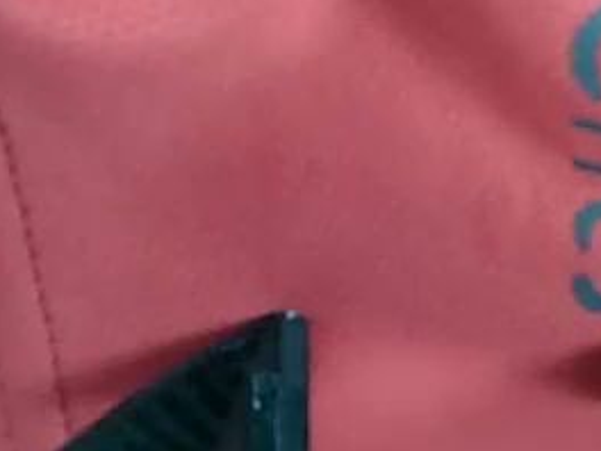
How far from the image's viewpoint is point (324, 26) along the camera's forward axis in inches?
4.12

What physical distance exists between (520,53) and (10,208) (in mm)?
56

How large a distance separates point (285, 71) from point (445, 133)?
0.02 metres

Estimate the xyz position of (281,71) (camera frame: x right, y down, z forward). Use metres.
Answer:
(-0.002, -0.016, 0.105)

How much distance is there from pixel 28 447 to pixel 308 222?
0.147 feet

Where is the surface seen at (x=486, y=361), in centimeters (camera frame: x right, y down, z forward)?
(2.2, 1.6, 12.2)

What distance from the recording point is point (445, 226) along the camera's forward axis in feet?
0.37

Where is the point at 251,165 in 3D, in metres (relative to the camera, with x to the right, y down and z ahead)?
(-0.005, -0.006, 0.110)

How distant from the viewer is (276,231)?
0.375 feet

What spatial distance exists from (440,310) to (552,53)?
1.31 inches

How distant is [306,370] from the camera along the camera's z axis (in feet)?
0.39

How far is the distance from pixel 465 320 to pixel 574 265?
14 millimetres

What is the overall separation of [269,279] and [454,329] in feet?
0.07

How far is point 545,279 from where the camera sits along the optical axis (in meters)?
0.12

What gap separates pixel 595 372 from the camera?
0.402ft

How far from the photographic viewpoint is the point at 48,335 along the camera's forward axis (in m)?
0.12

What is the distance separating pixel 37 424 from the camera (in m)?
0.12

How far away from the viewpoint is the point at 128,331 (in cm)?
12.0
